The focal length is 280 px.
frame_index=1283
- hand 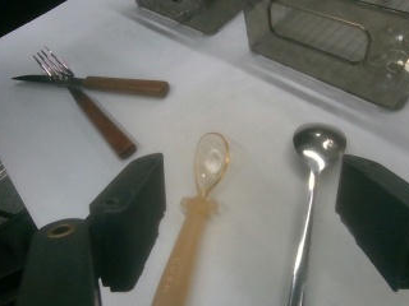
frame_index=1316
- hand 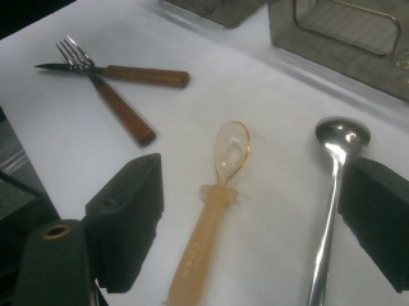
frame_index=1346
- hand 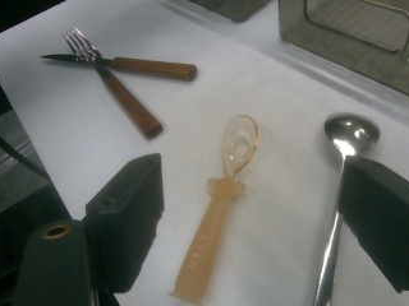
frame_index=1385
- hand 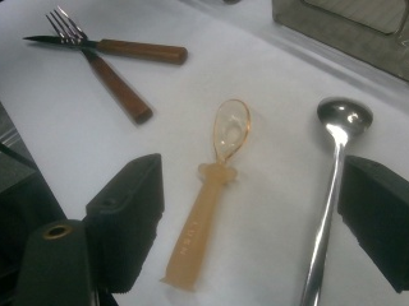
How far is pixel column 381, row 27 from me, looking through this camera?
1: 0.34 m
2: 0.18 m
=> 2
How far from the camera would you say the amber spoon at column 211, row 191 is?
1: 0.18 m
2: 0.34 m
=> 1
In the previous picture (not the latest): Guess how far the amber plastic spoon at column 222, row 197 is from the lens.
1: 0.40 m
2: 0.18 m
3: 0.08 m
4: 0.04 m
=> 2
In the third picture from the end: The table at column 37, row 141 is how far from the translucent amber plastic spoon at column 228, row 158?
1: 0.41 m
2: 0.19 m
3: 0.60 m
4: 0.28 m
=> 2
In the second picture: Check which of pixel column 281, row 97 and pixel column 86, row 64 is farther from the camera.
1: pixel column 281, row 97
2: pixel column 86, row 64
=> 2
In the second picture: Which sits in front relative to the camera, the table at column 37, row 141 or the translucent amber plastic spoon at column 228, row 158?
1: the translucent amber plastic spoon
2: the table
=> 1
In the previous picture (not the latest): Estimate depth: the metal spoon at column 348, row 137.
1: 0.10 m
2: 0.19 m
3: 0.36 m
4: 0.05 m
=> 2
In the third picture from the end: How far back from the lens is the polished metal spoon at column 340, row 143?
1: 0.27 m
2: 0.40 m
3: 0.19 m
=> 3
